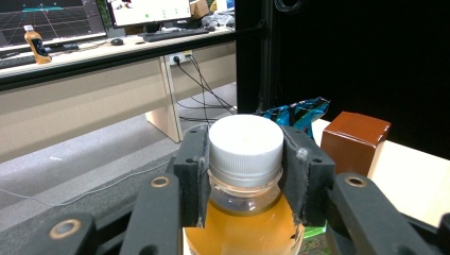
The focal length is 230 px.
(1) Estimate the white cap seen at <245, 135>'s real width, not how big it looks in the image. A rough figure will do.
Solution: 27 mm
(2) What is the distance between the white cap seen at <245, 135> and the bottle seen at <251, 227>, measured point to point?
(a) 15 mm
(b) 35 mm
(c) 23 mm
(d) 10 mm
Solution: b
